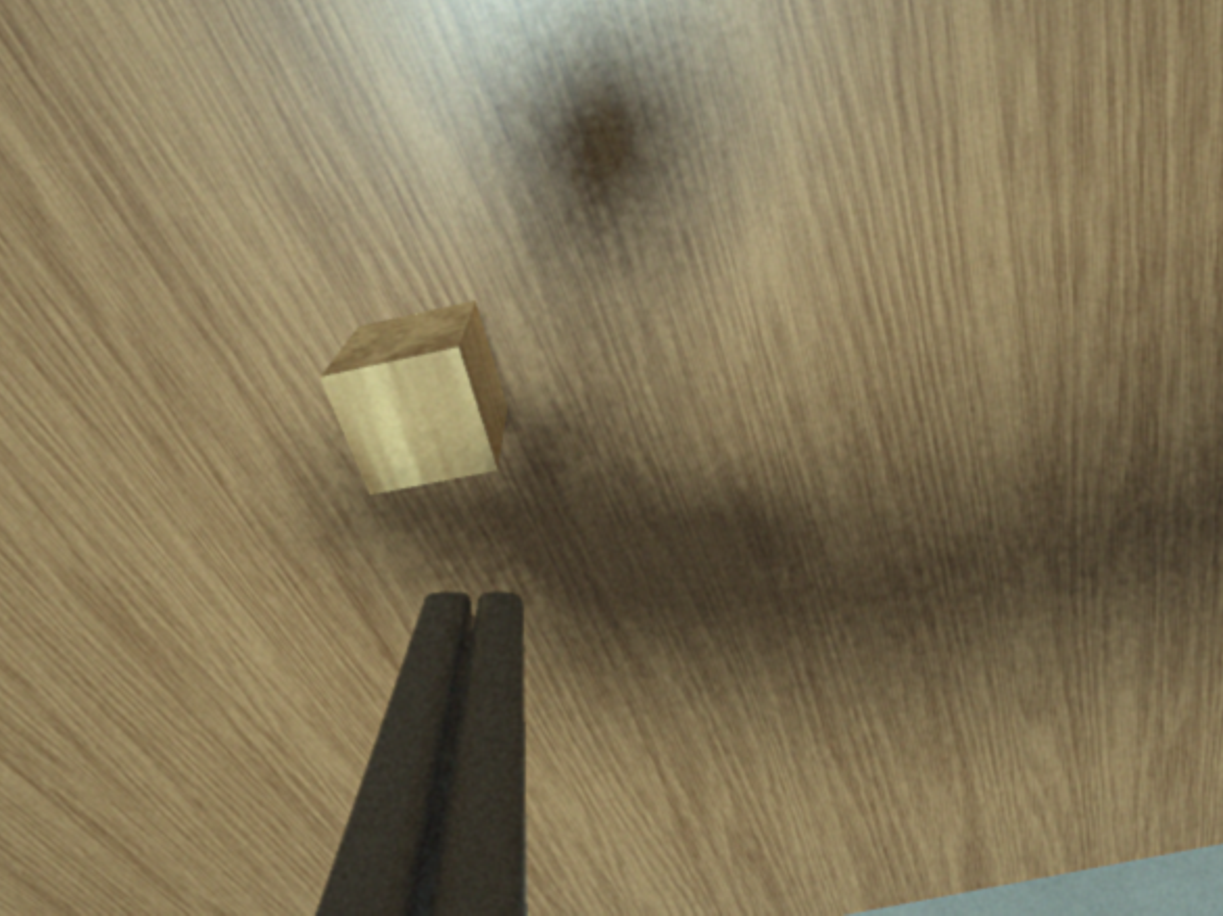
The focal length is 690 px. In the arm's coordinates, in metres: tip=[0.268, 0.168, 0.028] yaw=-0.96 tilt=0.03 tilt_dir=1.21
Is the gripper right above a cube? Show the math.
Cube: pixel (418, 399)
Where the gripper would land: (516, 368)
Error right in the picture ≈ -0.018 m
Error up in the picture ≈ 0.006 m, ignoring height (the point only appears below the landing spot because of the viewpoint)
Picture right, in the arm's axes = (cos(yaw), sin(yaw)) = (cos(-0.96), sin(-0.96)) = (0.574, -0.819)
Picture up, in the arm's axes = (-sin(yaw), cos(yaw)) = (0.819, 0.574)
Move = error right × picture right + error up × picture up = -0.018 × (0.574, -0.819) + 0.006 × (0.819, 0.574) = (-0.005, 0.018) m
Target = tip + move = (0.268, 0.168) + (-0.005, 0.018) = (0.263, 0.186) m
Length of the move = √((-0.005)² + 0.018²) = 0.019 m
Lined up (within 0.02 m)? 0.019 < 0.02, so yes
